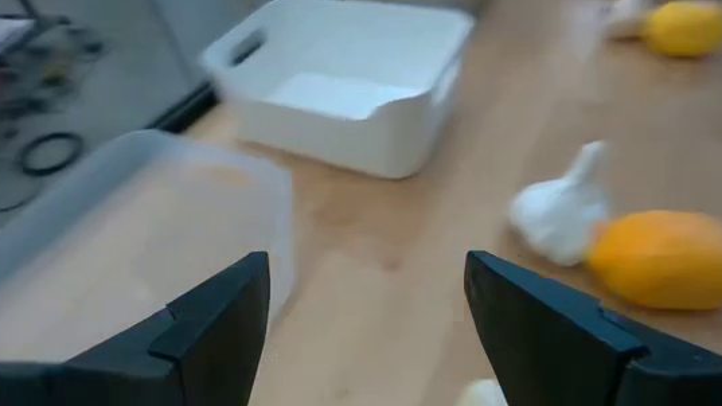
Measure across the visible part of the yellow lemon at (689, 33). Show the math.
Real span ~ 4.9 cm
Edge pixels: (689, 0), (689, 55)
Apparent span = 55 - 0 = 55 px
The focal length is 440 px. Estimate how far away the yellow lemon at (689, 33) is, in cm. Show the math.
Distance = focal length * real span / apparent span = 440 * 4.9 / 55 = 39.2 cm
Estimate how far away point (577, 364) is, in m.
0.067
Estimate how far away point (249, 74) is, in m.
0.418
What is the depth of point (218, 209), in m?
0.349
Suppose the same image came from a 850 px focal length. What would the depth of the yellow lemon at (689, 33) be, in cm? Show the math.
Distance = focal length * real span / apparent span = 850 * 4.9 / 55 = 75.7 cm
